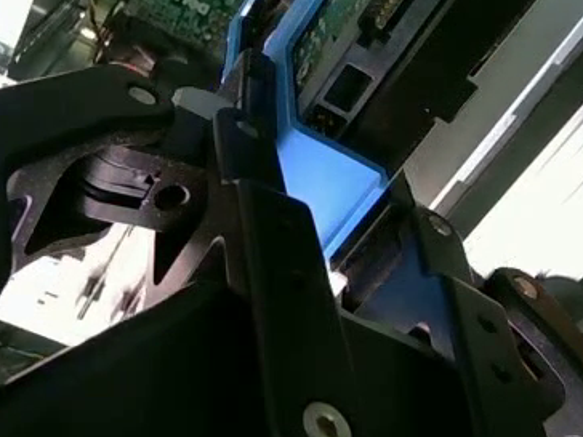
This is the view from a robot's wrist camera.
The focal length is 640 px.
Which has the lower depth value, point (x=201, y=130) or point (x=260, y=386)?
Point (x=260, y=386), I think.
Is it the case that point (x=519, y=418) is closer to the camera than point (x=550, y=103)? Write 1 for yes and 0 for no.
1
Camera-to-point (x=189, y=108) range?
I'd say 12.4 cm.
